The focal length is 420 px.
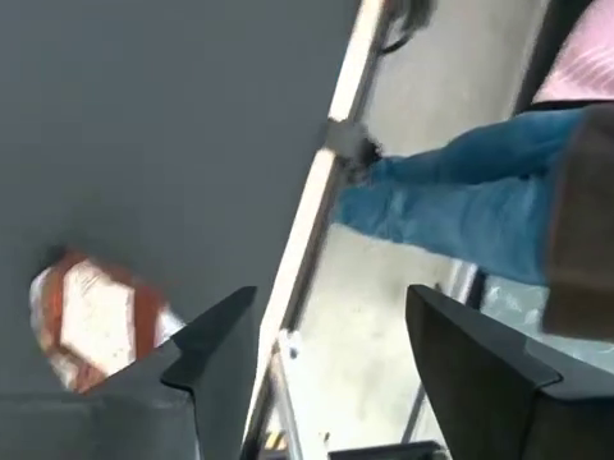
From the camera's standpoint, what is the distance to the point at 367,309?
1.687 meters

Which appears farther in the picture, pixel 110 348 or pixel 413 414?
pixel 413 414

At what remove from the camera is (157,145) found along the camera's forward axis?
241mm

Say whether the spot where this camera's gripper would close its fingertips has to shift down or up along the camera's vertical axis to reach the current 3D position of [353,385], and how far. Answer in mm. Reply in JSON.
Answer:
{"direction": "down", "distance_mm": 627}

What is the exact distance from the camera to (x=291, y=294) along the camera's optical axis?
1.076 ft

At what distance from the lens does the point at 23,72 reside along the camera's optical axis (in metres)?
0.194

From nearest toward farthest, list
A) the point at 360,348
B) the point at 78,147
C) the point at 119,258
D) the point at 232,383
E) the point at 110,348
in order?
1. the point at 232,383
2. the point at 110,348
3. the point at 78,147
4. the point at 119,258
5. the point at 360,348

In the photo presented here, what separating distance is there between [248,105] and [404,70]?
140.4 cm

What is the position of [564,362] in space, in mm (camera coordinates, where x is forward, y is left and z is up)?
(65, -40, -21)

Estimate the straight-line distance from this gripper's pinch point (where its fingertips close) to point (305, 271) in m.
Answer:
0.225

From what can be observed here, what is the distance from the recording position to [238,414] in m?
0.088

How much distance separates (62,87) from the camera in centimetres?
20.5

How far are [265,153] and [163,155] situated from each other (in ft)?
0.240

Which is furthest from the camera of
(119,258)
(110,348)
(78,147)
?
(119,258)

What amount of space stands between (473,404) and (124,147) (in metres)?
0.219

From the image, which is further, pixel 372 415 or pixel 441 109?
pixel 372 415

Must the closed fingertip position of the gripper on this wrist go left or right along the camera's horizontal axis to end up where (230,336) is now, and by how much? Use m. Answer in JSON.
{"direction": "left", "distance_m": 0.020}

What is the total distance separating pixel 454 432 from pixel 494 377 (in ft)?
0.067

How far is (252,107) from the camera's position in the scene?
0.276 meters

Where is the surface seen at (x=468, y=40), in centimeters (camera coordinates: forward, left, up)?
(174.3, -66.9, 78.7)

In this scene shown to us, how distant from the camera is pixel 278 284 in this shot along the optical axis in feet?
1.043

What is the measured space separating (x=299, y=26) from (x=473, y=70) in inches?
69.39

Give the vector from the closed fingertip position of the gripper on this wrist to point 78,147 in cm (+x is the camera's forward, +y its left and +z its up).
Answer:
(10.6, 12.7, 6.4)

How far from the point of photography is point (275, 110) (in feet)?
0.945

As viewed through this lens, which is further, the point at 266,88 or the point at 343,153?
the point at 343,153

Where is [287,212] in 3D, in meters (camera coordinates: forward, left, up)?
(0.311, 0.015, 0.013)

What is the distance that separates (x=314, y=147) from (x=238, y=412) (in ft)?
0.821
